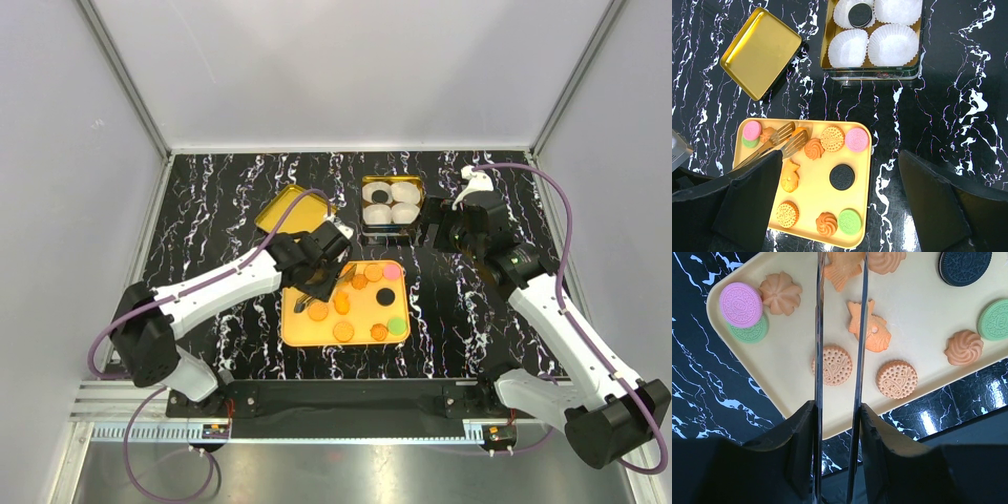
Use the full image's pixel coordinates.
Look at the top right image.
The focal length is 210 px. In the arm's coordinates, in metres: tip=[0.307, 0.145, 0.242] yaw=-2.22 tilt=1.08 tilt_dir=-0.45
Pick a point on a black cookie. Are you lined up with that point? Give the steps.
Black cookie: at (858, 15)
Where the gripper would land if lowered straight down: (886, 160)
Gap right in the picture ≈ -0.035 m
Gap up in the picture ≈ 0.275 m
Picture right, in the arm's axes = (cos(yaw), sin(yaw)) = (cos(-2.22), sin(-2.22)) = (-0.605, -0.797)
Picture up, in the arm's axes = (-sin(yaw), cos(yaw)) = (0.797, -0.605)
Move = gap right * picture right + gap up * picture up = -0.035 * (-0.605, -0.797) + 0.275 * (0.797, -0.605) = (0.240, -0.138) m
New position = tip + move = (0.307, 0.145) + (0.240, -0.138) = (0.547, 0.007) m
Length of the move = sqrt(0.240^2 + (-0.138)^2) = 0.277 m
Lined up (within 0.02 m)? 0.277 >= 0.02, so no
